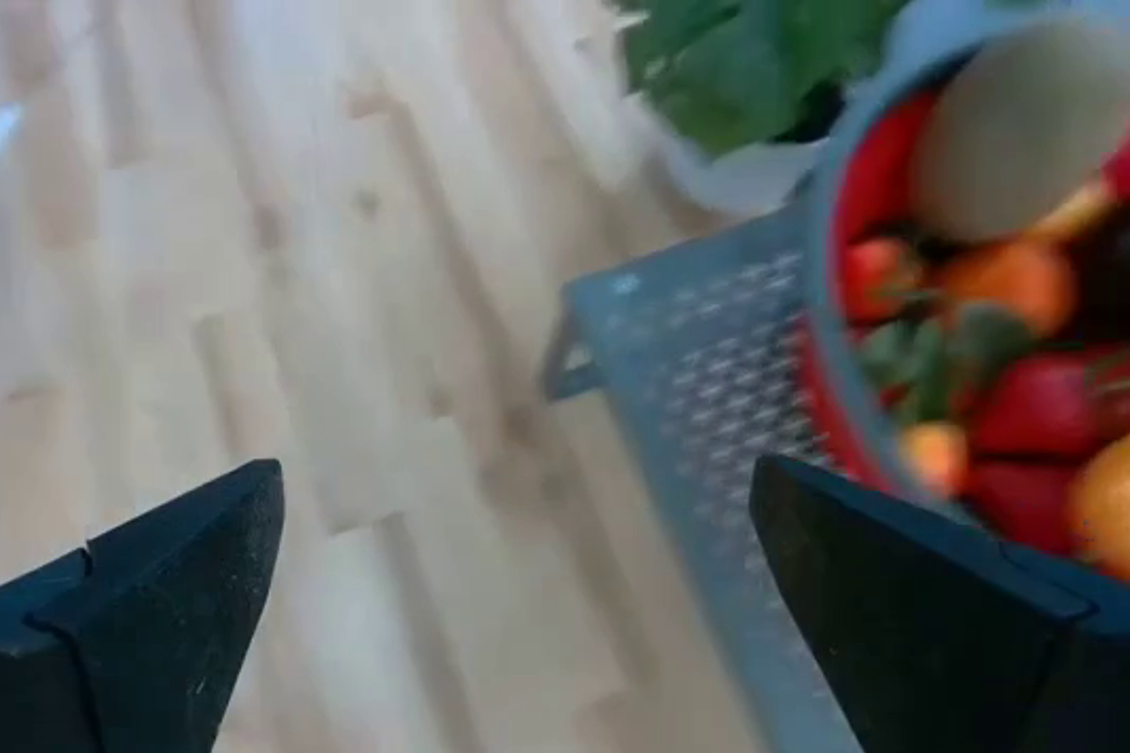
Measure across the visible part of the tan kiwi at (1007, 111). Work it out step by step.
Physical size ≈ 5.0 cm
Edges: (961, 69), (1083, 180)
Size in pixels = √((1083 − 961)² + (180 − 69)²) = 165 px
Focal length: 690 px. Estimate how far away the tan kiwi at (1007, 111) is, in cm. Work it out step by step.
Depth = focal length × physical size ÷ size in pixels = 690 × 5.0 ÷ 165 = 20.9 cm
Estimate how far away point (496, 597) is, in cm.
37.4
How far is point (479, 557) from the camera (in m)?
0.381
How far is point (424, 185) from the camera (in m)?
0.459
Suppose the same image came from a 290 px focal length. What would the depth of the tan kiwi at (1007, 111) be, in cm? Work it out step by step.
Depth = focal length × physical size ÷ size in pixels = 290 × 5.0 ÷ 165 = 8.8 cm
